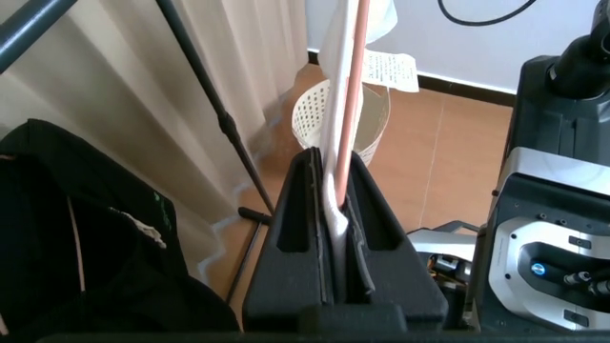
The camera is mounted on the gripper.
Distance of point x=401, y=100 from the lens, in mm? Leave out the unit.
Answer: 1615
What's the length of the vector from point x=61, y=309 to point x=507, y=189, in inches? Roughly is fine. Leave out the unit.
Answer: 24
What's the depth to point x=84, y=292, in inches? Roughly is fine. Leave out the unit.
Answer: 12
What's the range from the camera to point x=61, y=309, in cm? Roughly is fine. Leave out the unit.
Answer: 29
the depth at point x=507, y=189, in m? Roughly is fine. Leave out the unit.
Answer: 0.50
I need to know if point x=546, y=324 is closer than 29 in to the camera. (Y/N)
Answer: Y
